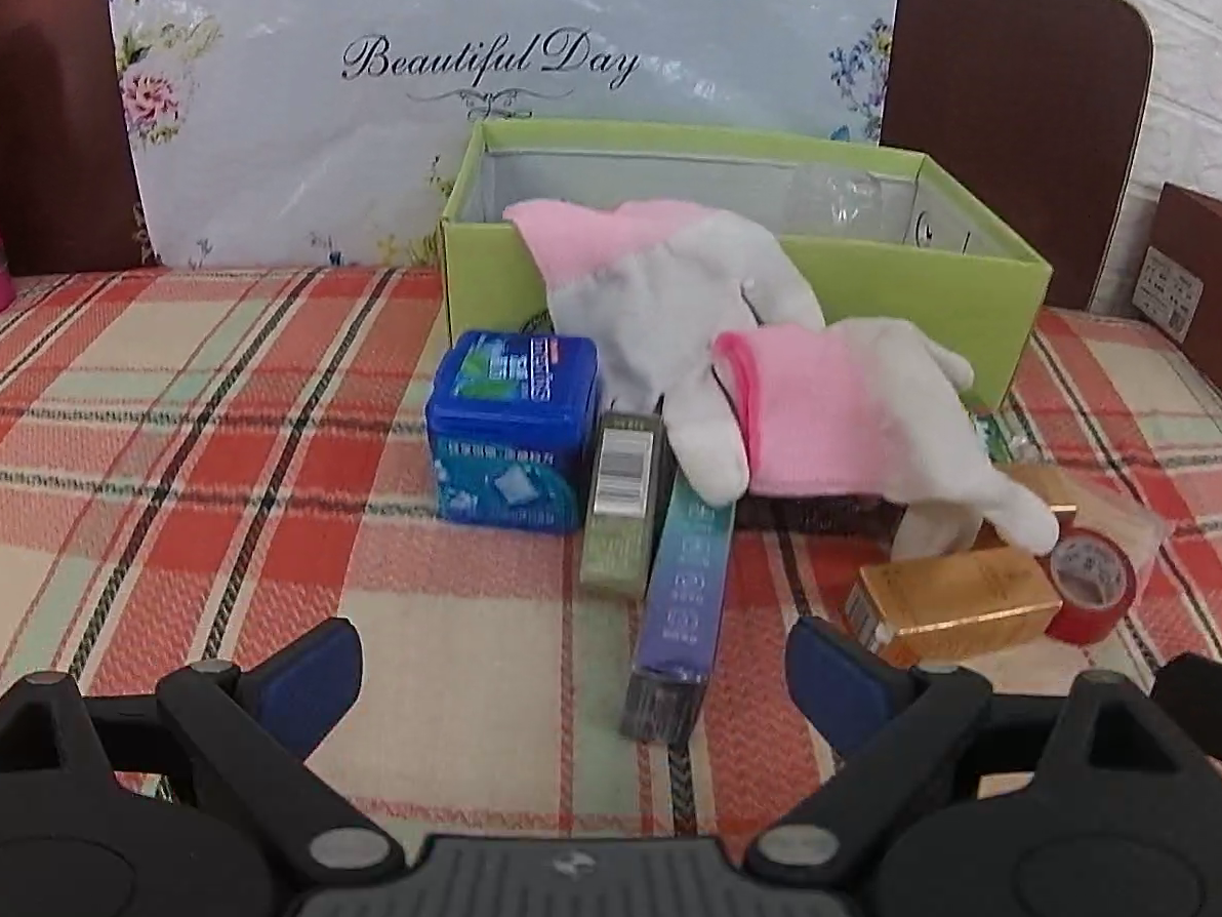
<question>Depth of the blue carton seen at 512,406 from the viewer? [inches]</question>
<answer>9.8 in</answer>
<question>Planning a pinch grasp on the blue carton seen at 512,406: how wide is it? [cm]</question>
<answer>5.5 cm</answer>
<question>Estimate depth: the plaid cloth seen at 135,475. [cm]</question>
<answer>29.1 cm</answer>
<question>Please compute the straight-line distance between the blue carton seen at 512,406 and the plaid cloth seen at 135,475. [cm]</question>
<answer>17.6 cm</answer>
